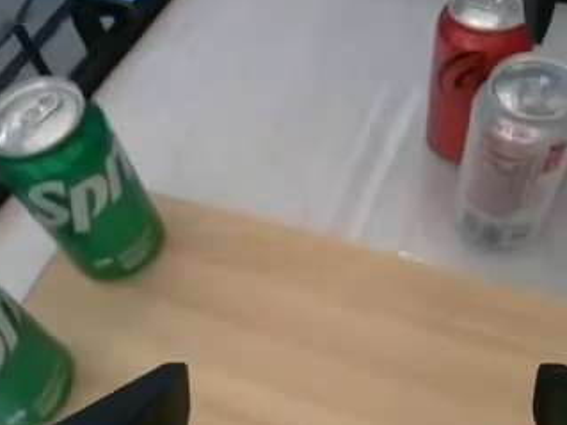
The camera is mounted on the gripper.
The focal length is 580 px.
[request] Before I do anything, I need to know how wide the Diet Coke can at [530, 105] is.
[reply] ~6.3 centimeters
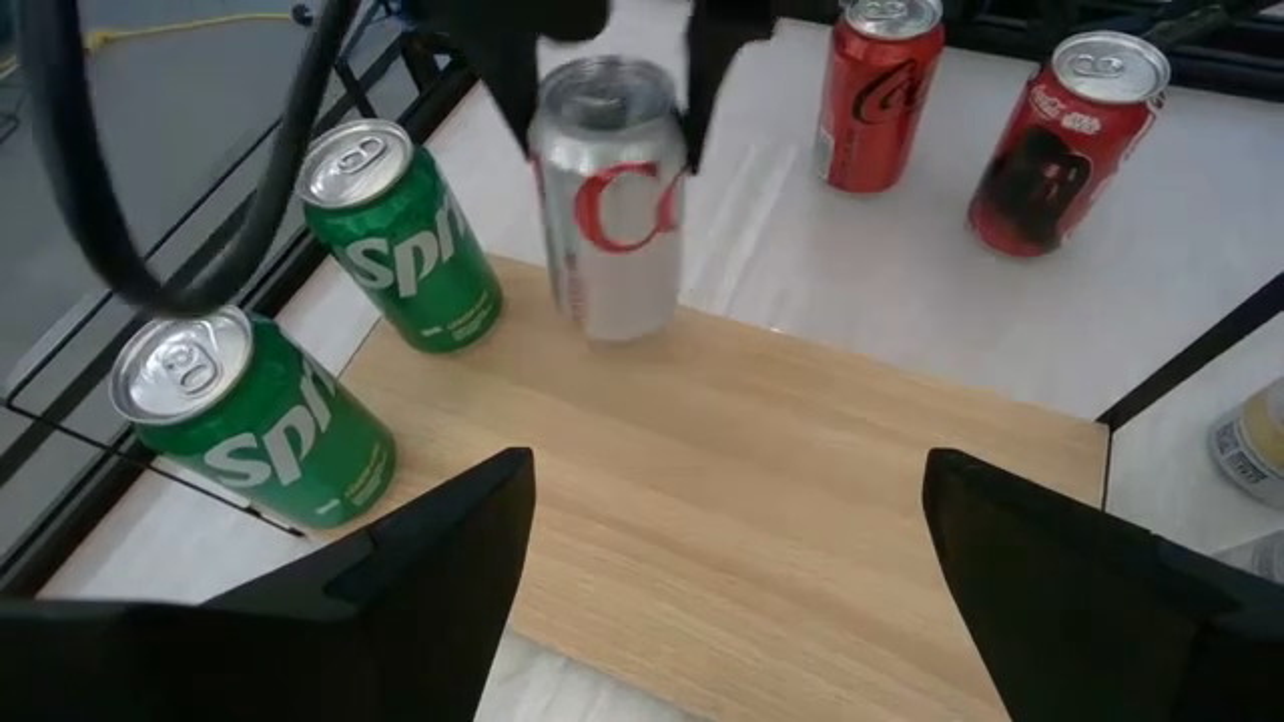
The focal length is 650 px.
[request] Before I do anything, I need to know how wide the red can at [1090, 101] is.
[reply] ~6.6 centimeters
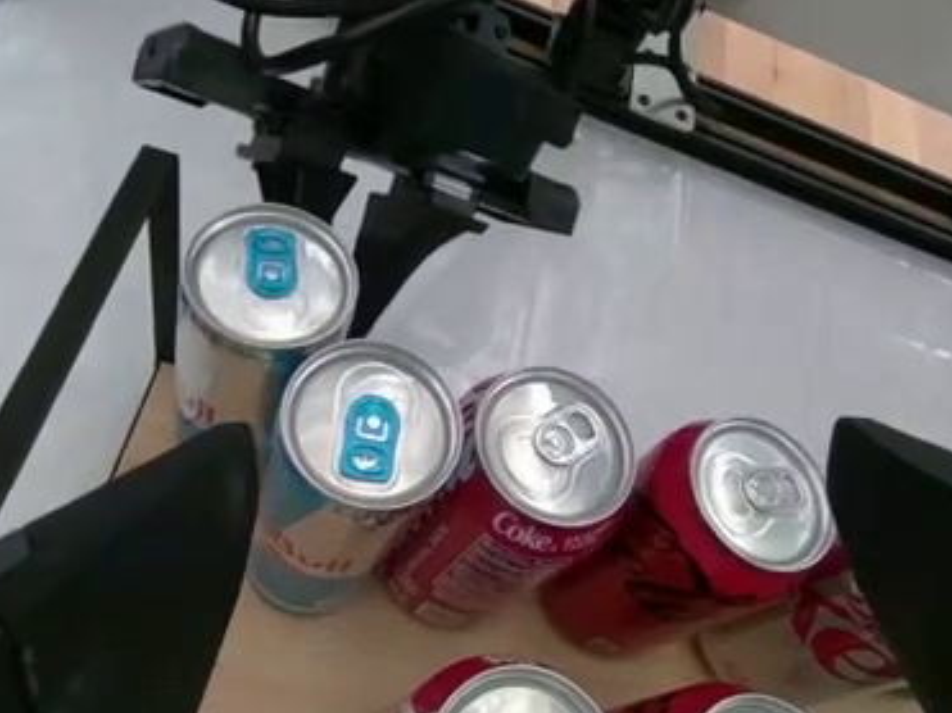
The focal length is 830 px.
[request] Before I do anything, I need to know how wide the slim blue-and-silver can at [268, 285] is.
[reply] ~4.7 centimeters
